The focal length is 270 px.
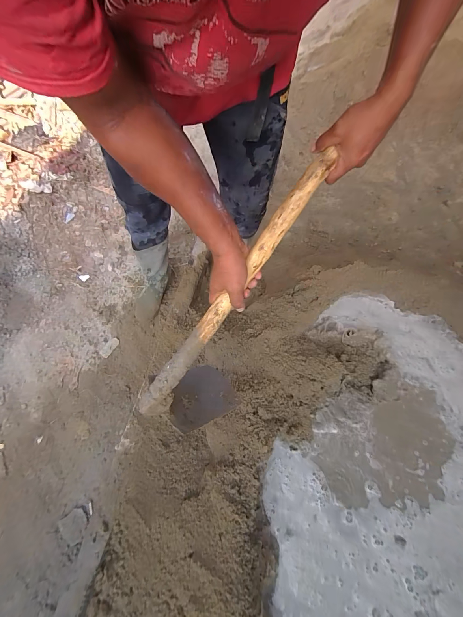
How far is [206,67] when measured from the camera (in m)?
0.298

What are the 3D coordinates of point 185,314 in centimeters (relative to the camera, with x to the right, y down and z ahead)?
(-17.5, 2.2, 101.5)

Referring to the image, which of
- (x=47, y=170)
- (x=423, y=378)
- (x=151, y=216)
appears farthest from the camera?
(x=47, y=170)

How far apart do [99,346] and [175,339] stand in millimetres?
364

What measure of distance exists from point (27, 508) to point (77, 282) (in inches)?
33.50

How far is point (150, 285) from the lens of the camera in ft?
3.505

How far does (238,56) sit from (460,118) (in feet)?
5.860

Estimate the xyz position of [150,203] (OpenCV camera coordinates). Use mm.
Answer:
(-220, -286, 724)

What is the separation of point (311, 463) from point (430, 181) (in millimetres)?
1478

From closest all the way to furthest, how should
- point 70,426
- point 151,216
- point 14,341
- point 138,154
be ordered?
point 138,154, point 151,216, point 70,426, point 14,341

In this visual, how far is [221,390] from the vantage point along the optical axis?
2.355ft

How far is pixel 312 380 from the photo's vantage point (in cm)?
77.6

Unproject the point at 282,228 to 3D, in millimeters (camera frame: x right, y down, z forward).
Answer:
(89, -141, 469)

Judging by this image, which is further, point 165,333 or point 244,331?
point 165,333

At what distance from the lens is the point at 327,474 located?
29.21 inches

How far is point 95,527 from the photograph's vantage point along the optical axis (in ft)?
2.622

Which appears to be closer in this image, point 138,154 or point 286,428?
point 138,154

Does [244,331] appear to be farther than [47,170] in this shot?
No

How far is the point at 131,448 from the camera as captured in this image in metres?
0.865

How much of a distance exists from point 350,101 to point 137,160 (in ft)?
5.323

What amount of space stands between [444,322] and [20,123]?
223.8 centimetres

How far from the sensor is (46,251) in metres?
1.237

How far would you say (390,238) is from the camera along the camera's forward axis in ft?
4.059
